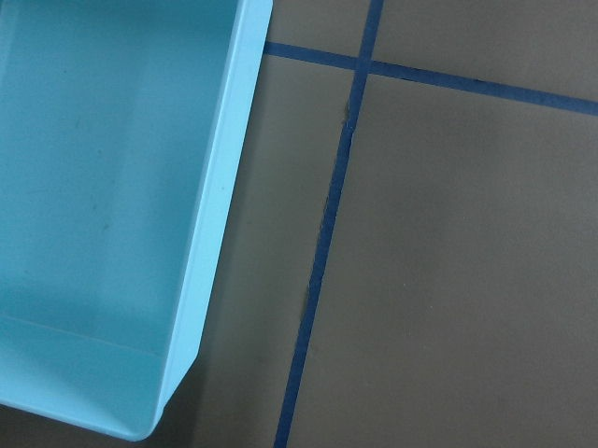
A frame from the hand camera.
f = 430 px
Relative to the surface at column 14, row 403, the surface at column 368, row 265 is further back by 3.3 in.
The surface at column 91, row 406 is at a depth of 10.6 in.
The distance between the lens and the surface at column 235, row 197 is 13.7 in.
The distance from the surface at column 368, row 265 to the surface at column 425, row 348 is 3.1 in.
Seen from the camera, the surface at column 453, row 119 lies at a depth of 13.1 in.
Along the camera's viewing axis, the surface at column 536, row 340 is 13.1 in out.
